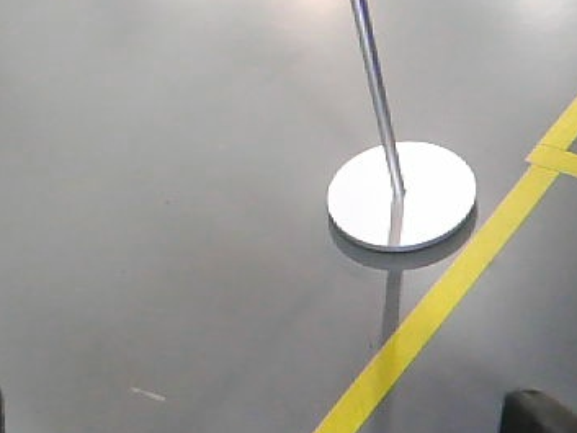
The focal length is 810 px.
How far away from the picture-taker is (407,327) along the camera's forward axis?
1347 millimetres

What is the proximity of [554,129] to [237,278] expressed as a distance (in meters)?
0.68

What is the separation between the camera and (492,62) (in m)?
1.78

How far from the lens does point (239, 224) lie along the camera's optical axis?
1.61 metres

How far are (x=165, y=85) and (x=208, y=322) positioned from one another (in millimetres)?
787

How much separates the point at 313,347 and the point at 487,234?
14.82 inches

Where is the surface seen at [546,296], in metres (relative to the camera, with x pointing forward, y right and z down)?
(1.337, 0.418, 0.131)

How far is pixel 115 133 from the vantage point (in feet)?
6.31

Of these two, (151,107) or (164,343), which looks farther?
(151,107)

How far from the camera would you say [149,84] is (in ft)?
6.70

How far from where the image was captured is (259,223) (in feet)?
5.24

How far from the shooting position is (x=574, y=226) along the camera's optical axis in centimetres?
142.6

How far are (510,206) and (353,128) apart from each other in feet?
1.31

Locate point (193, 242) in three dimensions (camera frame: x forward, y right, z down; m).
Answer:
(1.598, -0.190, 0.051)

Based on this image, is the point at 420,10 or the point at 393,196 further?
the point at 420,10

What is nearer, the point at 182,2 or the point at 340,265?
the point at 340,265

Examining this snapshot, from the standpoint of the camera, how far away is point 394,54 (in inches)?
74.11

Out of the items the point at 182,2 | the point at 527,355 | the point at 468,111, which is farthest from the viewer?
the point at 182,2

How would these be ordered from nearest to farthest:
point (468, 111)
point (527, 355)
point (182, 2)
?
1. point (527, 355)
2. point (468, 111)
3. point (182, 2)

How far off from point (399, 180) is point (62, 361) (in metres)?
0.70

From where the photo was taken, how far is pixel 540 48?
70.05 inches

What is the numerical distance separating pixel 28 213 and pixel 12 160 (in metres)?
0.22

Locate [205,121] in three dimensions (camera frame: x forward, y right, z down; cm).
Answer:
(187.4, -19.5, -22.0)
